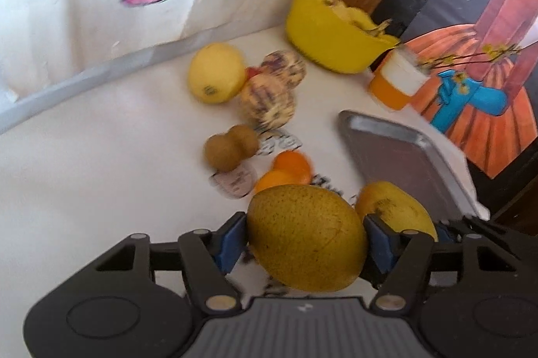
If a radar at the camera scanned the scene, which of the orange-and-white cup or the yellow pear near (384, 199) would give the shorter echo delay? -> the yellow pear
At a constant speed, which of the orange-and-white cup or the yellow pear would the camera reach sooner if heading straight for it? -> the yellow pear
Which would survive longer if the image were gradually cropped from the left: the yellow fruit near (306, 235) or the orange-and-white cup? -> the orange-and-white cup
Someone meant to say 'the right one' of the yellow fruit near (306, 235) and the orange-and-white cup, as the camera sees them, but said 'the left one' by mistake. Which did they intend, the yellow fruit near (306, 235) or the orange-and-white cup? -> the orange-and-white cup
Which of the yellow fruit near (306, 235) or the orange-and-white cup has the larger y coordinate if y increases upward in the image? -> the orange-and-white cup
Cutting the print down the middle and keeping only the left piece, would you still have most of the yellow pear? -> no
